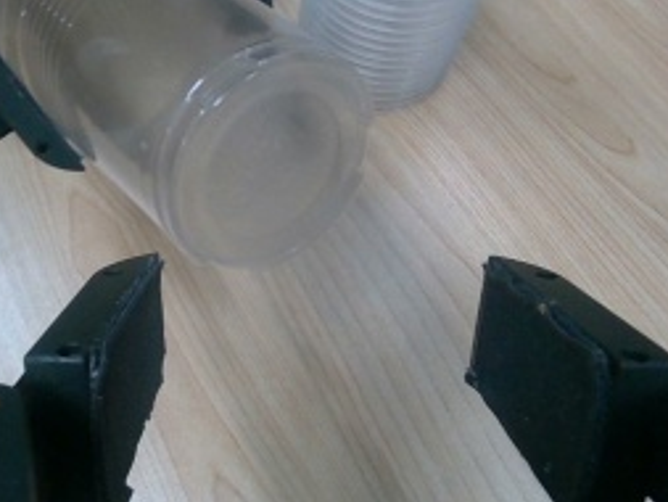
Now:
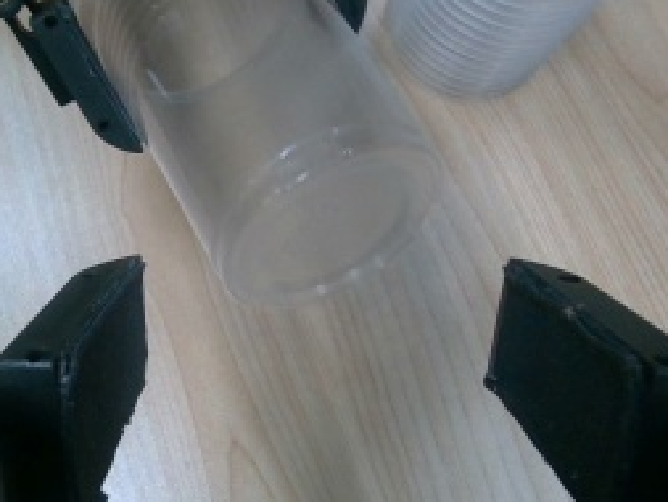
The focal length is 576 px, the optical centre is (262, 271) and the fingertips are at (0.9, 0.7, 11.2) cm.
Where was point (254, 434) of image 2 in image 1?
[236, 464]
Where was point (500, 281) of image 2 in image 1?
[478, 278]
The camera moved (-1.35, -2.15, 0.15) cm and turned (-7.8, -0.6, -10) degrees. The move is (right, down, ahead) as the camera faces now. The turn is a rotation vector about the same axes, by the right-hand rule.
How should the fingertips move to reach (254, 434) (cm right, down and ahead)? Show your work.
Match in image 1: (236, 464)
Lens distortion: small
Without the rotation = (236, 464) rotated by (7.8, 0.6, 10) degrees = (218, 374)
Shift in y = 374 - 434 = -60 px
Pixels from centre = 374 - 271 = 103 px
Depth = (focal length * move down - pixels from centre * move ahead) / shift = (576 * (-2.15) - 103 * 0.15) / (-60) = (-1238.4 - 15.45) / (-60) = -1253.85 / (-60) = 20.9 cm
Right of the camera = (x - centre x) * depth / focal length = (254 - 262) * 20.9 / 576 = -0.3 cm
Down from the camera = (y - centre y) * depth / focal length = (434 - 271) * 20.9 / 576 = 5.9 cm
Offset = (right, down, depth) - fingertips = (-0.3, 5.9, 20.9) - (0.9, 0.7, 11.2) = (-1.2, 5.2, 9.7) cm
Between the fingers? no
